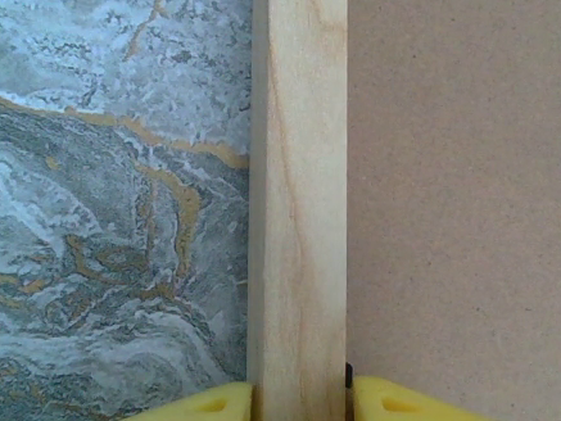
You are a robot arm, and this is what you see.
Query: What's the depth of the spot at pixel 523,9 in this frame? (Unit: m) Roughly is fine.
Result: Looks like 0.12 metres.
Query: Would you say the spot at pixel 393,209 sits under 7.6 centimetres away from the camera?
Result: No.
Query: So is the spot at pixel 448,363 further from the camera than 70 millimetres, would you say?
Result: Yes.
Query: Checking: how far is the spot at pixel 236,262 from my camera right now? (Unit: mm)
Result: The spot at pixel 236,262 sits about 100 millimetres away.
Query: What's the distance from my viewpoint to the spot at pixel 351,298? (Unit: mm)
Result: Around 108 millimetres.
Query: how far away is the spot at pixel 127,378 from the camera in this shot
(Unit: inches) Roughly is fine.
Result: Estimated at 4 inches.
